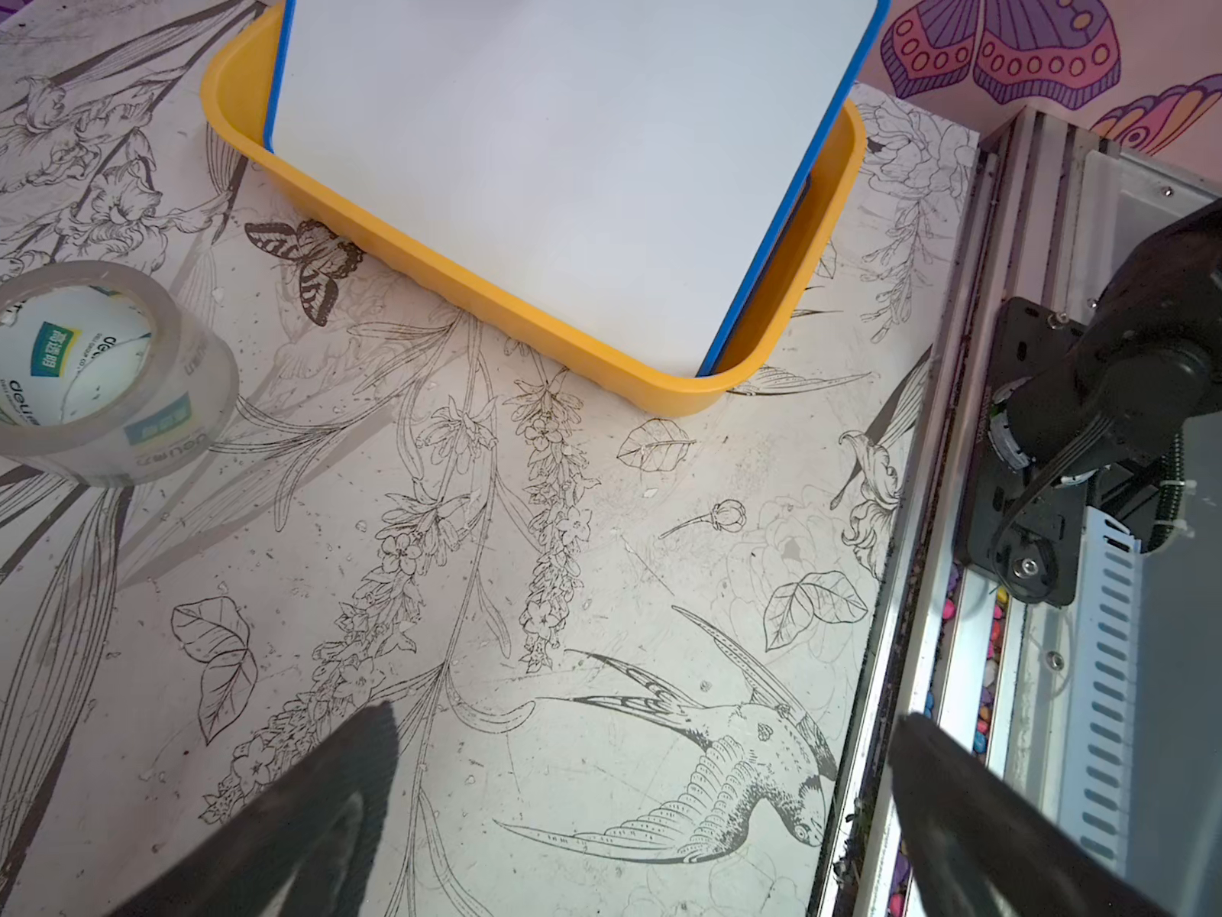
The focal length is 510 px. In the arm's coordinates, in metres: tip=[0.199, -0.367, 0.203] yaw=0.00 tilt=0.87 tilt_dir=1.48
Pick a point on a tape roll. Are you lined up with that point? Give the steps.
Tape roll: at (86, 383)
Where the gripper would land if lowered vertically: (607, 699)
Gap right in the image ~ -0.301 m
Gap up in the image ~ 0.157 m
Image right, in the arm's axes = (cos(yaw), sin(yaw)) = (cos(0.00), sin(0.00)) = (1.000, 0.000)
Image up, in the arm's axes = (-sin(yaw), cos(yaw)) = (0.000, 1.000)
Move = gap right * image right + gap up * image up = -0.301 * (1.000, 0.000) + 0.157 * (0.000, 1.000) = (-0.301, 0.157) m
Target = tip + move = (0.199, -0.367) + (-0.301, 0.157) = (-0.102, -0.210) m
Distance to move = sqrt((-0.301)**2 + 0.157**2) = 0.339 m
Lined up (within 0.02 m)? 0.339 >= 0.02, so no
